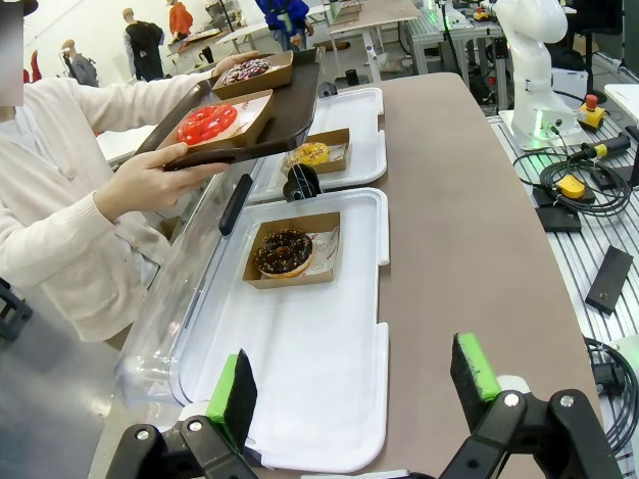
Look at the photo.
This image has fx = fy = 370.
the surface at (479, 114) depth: 773mm
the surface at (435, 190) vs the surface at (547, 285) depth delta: 196mm
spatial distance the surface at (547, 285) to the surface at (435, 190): 264mm
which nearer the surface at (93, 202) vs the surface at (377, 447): the surface at (377, 447)
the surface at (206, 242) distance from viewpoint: 369mm
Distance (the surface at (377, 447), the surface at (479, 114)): 739mm
